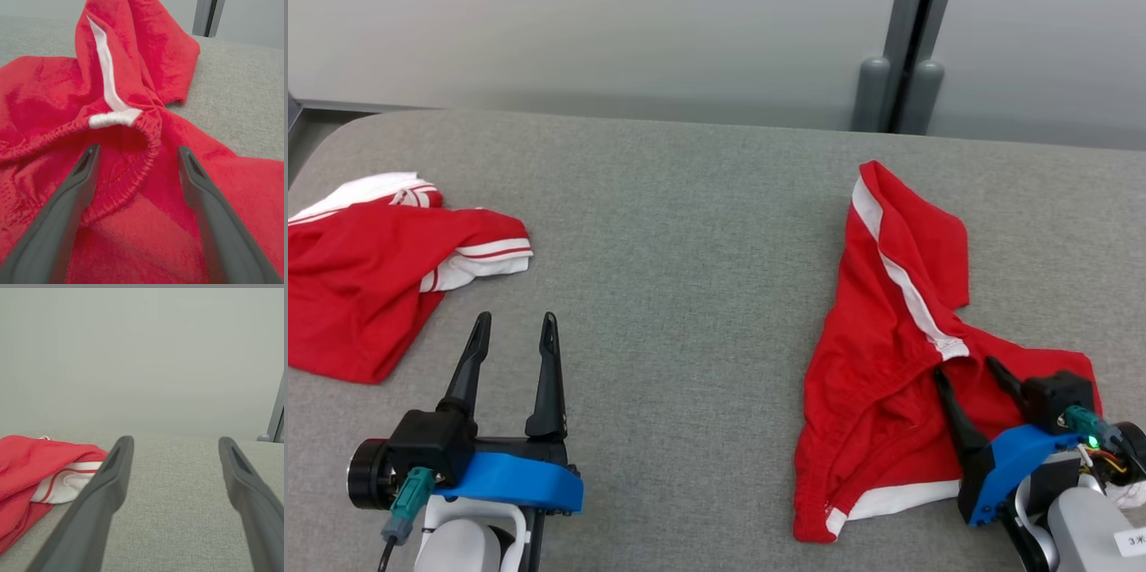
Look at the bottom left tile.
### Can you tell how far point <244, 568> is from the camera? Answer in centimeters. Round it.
18 cm

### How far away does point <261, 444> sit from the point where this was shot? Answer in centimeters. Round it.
39 cm

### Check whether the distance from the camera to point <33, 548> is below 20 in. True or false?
true

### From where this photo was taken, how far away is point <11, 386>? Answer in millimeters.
786 mm

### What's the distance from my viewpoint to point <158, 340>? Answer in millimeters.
612 mm

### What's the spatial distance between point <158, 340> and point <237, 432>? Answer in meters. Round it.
0.37 m

